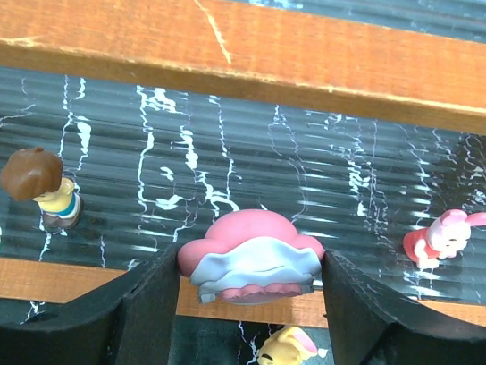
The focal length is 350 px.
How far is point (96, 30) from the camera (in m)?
0.07
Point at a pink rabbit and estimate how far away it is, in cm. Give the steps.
Position in the image: (448, 236)
Opposite edges: (410, 258), (484, 212)
Apparent size = √((484 - 410)² + (258 - 212)²) = 87 px
Real size ≈ 4.8 cm
Distance = focal length · real size / apparent size = 350 · 4.8 / 87 = 19.3 cm
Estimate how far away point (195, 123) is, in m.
0.25
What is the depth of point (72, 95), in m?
0.24
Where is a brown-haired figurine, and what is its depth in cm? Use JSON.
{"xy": [30, 176], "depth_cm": 15.0}
